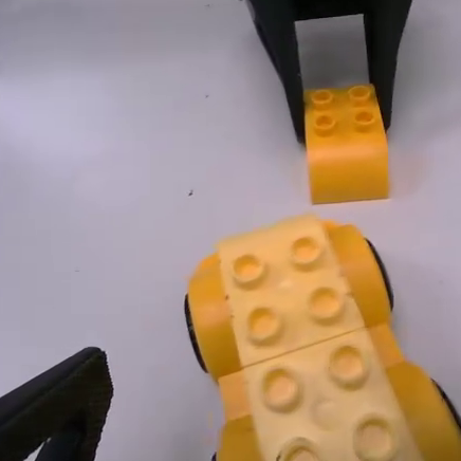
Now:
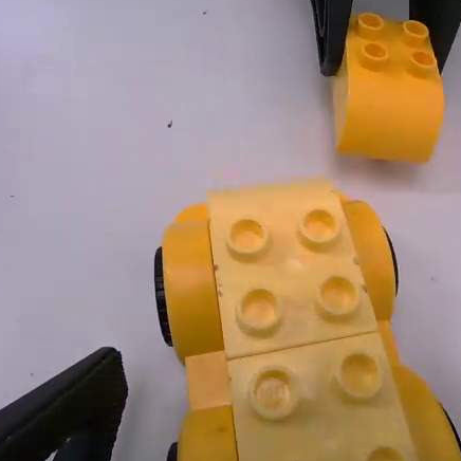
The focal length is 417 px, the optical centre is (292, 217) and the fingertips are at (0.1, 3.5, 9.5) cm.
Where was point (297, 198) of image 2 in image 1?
[285, 231]
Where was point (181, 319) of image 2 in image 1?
[210, 347]
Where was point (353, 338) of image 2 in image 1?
[343, 336]
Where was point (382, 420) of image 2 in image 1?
[373, 400]
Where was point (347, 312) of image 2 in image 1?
[332, 314]
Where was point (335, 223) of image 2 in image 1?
[317, 245]
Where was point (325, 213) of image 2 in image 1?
[308, 239]
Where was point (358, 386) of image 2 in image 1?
[351, 375]
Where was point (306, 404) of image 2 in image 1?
[308, 394]
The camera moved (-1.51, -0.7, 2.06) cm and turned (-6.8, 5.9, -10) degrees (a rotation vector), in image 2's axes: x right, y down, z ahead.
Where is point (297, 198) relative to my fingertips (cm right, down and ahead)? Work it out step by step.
Match in image 1: (285, 231)
Lens distortion: small
Without the rotation = (285, 231) rotated by (6.8, -5.9, 10) degrees = (244, 176)
Shift in x = 244 − 297 = -53 px
Pixels from centre = 244 − 292 = -48 px
Depth = (focal length × move right − pixels from centre × move ahead) / shift = (417 × (-1.51) − (-48) × 2.06) / (-53) = (-629.67 − (-98.88)) / (-53) = -530.79 / (-53) = 10.0 cm
Right of the camera = (x − centre x) × depth / focal length = (297 − 292) × 10.0 / 417 = 0.1 cm
Down from the camera = (y − centre y) × depth / focal length = (198 − 217) × 10.0 / 417 = -0.5 cm
From the fingertips = (right, down, depth) − fingertips = (0.1, -0.5, 10.0) − (0.1, 3.5, 9.5) = (0.0, -4.0, 0.5) cm
Is that point where the fingertips would close? no
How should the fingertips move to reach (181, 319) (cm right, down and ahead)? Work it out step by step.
Match in image 1: (210, 347)
Lens distortion: small
Without the rotation = (210, 347) rotated by (6.8, -5.9, 10) degrees = (150, 278)
Shift in y = 278 − 319 = -41 px
Pixels from centre = 278 − 217 = 61 px
Depth = (focal length × move down − pixels from centre × move ahead) / shift = (417 × (-0.7) − 61 × 2.06) / (-41) = (-291.9 − 125.66) / (-41) = -417.56 / (-41) = 10.2 cm
Right of the camera = (x − centre x) × depth / focal length = (181 − 292) × 10.2 / 417 = -2.7 cm
Down from the camera = (y − centre y) × depth / focal length = (319 − 217) × 10.2 / 417 = 2.5 cm
From the fingertips = (right, down, depth) − fingertips = (-2.7, 2.5, 10.2) − (0.1, 3.5, 9.5) = (-2.8, -1.0, 0.7) cm
Is that point where the fingertips would close? maybe
